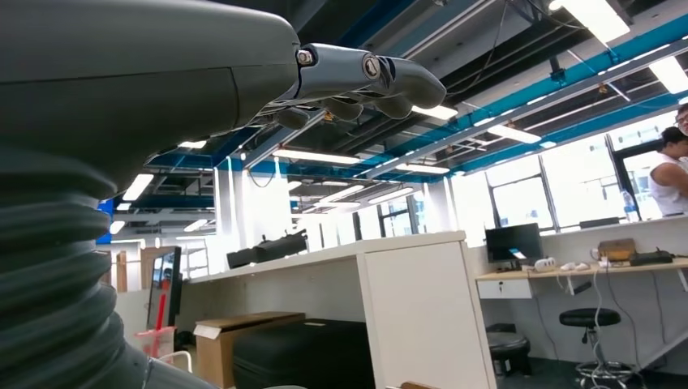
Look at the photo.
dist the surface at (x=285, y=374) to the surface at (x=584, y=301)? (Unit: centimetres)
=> That's roughly 245 cm.
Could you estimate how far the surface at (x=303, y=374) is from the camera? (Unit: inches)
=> Roughly 21 in from the viewpoint.
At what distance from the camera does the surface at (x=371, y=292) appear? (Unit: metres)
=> Close to 0.41 m.
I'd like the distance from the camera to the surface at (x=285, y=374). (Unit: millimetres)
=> Maybe 539 mm.
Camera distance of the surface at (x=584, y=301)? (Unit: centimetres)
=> Estimated at 228 cm.
